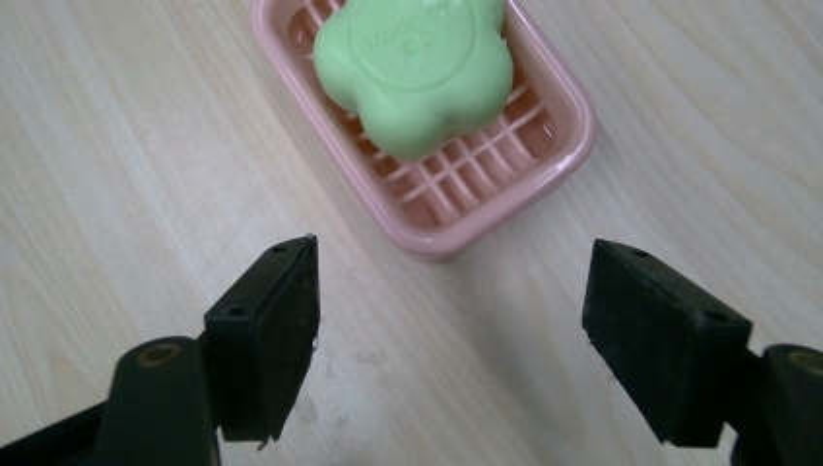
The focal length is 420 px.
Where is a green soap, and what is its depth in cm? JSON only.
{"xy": [416, 68], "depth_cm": 12.7}
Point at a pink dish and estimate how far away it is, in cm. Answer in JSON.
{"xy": [505, 191], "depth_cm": 14.3}
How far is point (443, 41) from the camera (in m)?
0.13
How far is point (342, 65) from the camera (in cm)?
13.0
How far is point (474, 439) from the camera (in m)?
0.17
